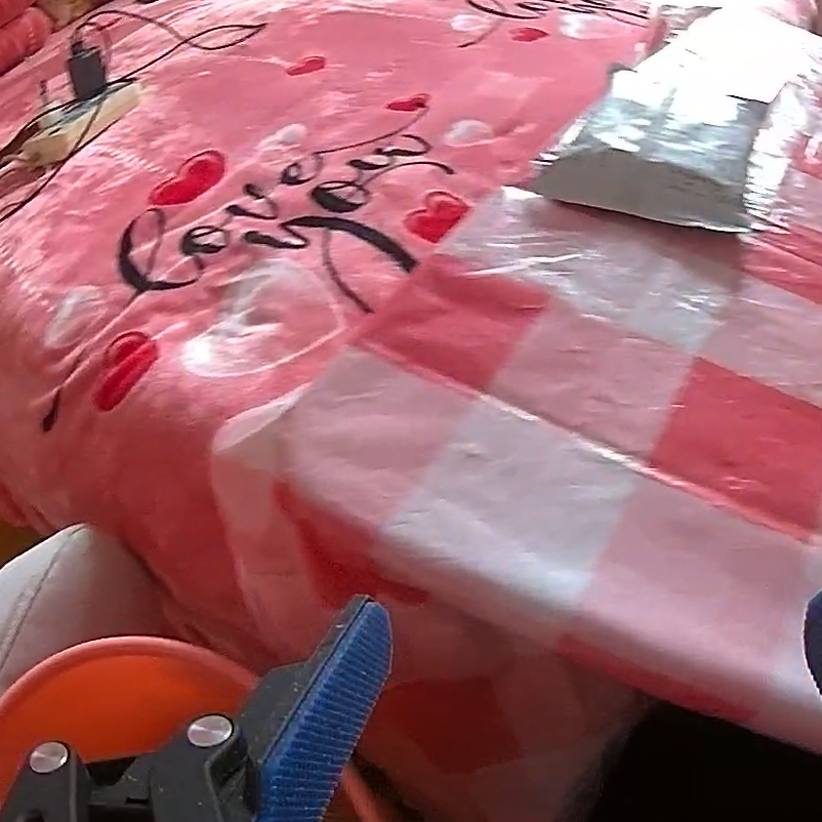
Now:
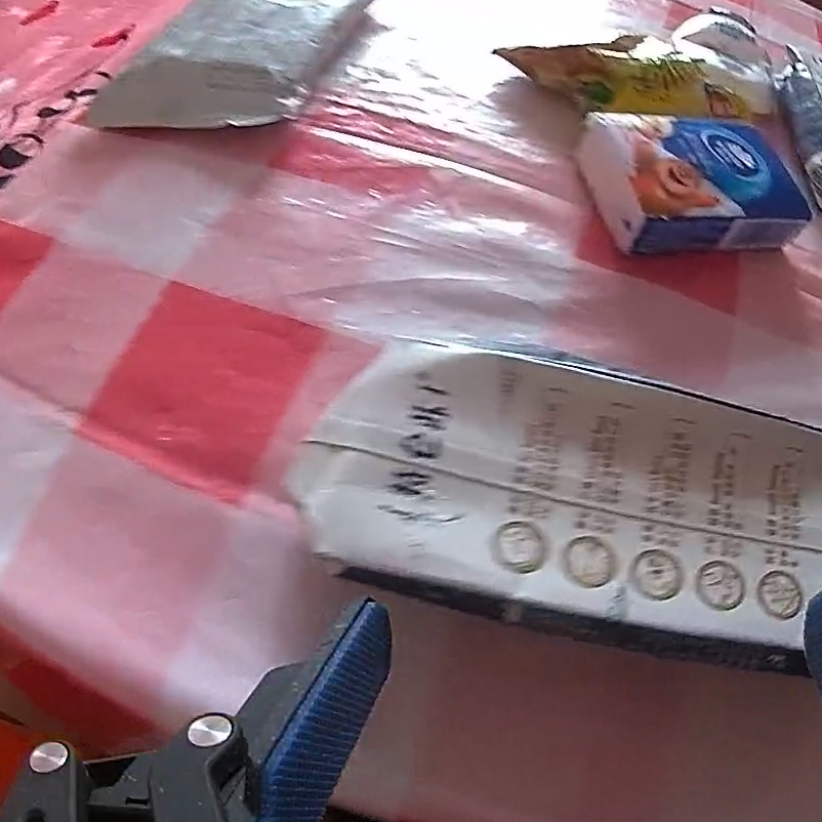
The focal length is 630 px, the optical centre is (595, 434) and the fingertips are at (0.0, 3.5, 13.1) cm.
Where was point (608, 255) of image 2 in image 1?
out of view
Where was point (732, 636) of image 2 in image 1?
out of view
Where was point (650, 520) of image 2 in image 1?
out of view
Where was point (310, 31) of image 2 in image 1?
[738, 152]
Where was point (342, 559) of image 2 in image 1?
out of view
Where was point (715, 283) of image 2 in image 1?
out of view
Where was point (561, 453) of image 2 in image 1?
out of view
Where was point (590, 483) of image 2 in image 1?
out of view
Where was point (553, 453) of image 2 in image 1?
out of view
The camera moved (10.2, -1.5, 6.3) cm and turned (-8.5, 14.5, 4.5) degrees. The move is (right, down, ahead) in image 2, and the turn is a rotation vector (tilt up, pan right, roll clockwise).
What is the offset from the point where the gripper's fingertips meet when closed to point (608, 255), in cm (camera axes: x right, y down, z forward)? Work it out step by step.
Same point in image 1: out of view, so can't triangulate
Depth ≈ 20.1 cm
Right of the camera ≈ 0.4 cm
Down from the camera ≈ -5.9 cm
Offset = (right, down, depth) - fingertips = (0.4, -5.9, 20.1) - (0.0, 3.5, 13.1) = (0.4, -9.4, 7.0) cm
Between the fingers? no
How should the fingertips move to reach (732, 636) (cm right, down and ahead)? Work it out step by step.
Same point in image 1: out of view, so can't triangulate
Depth ≈ 12.2 cm
Right of the camera ≈ 2.8 cm
Down from the camera ≈ 4.1 cm
Offset = (right, down, depth) - fingertips = (2.8, 4.1, 12.2) - (0.0, 3.5, 13.1) = (2.8, 0.6, -0.9) cm
Between the fingers? maybe
